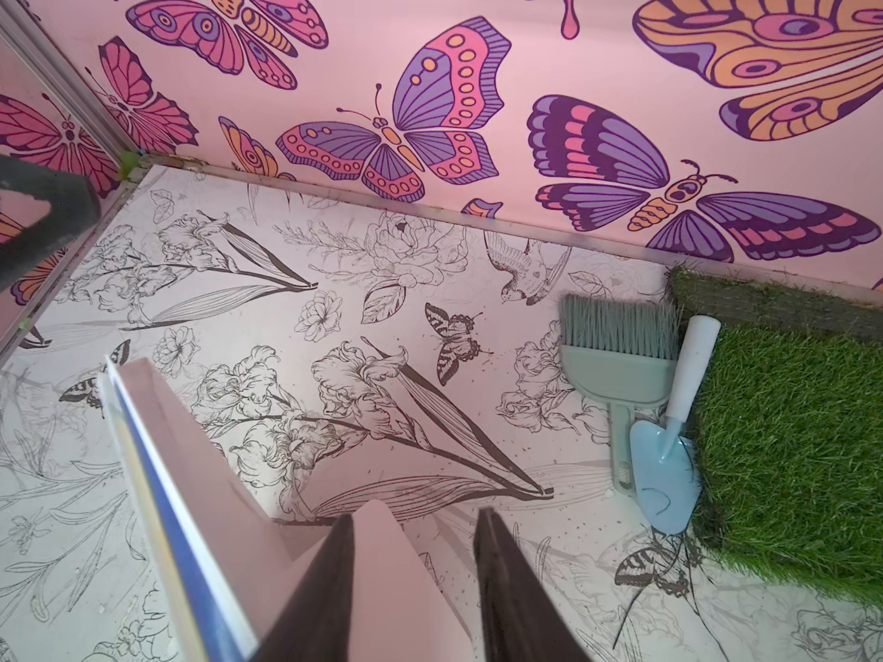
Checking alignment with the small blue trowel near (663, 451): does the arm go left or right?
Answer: right
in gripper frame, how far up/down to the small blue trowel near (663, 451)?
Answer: down 17.2 cm
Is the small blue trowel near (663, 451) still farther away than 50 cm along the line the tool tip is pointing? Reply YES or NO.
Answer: NO
